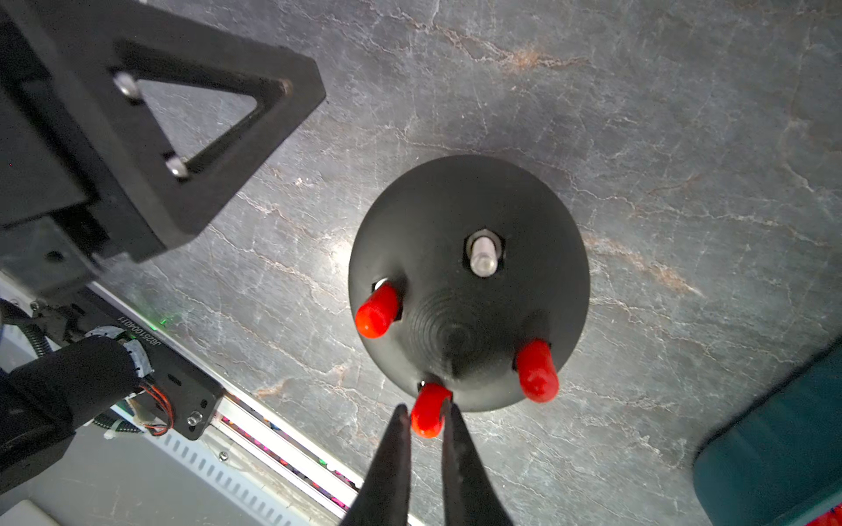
What move in the gripper's own frame would carry the fingertips to the silver screw @ column 124, row 81?
[A] left 8.4 cm, up 9.2 cm, forward 3.0 cm
[B] right 8.4 cm, up 9.2 cm, forward 3.0 cm
[C] right 8.4 cm, down 9.2 cm, forward 3.0 cm
[D] left 8.4 cm, down 9.2 cm, forward 3.0 cm
Answer: [A]
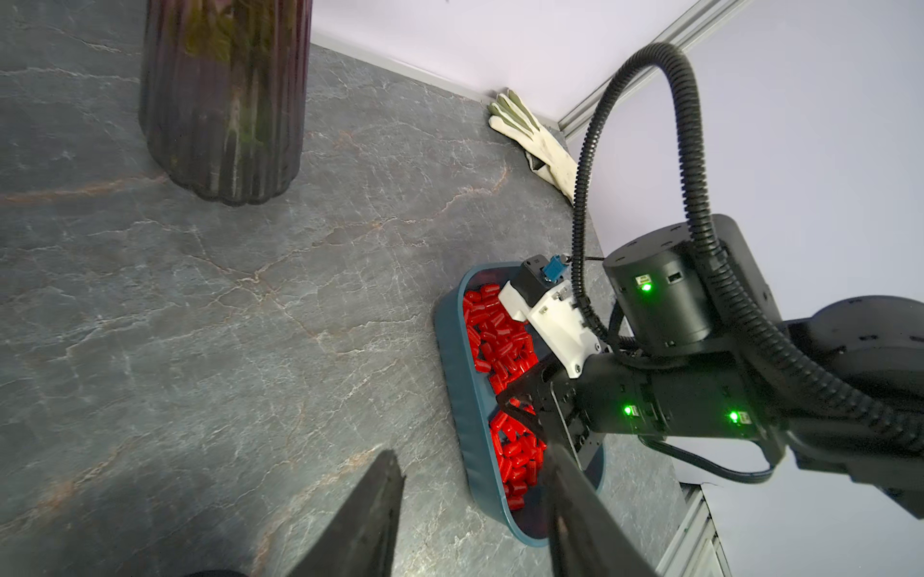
What move in the gripper's own frame would carry the fingertips to the dark vase @ column 226, row 51?
[A] right 12.9 cm, down 11.4 cm, forward 14.7 cm
[B] left 12.9 cm, up 11.4 cm, forward 14.7 cm
[C] left 12.9 cm, down 11.4 cm, forward 14.7 cm
[D] right 12.9 cm, up 11.4 cm, forward 14.7 cm
Answer: [B]
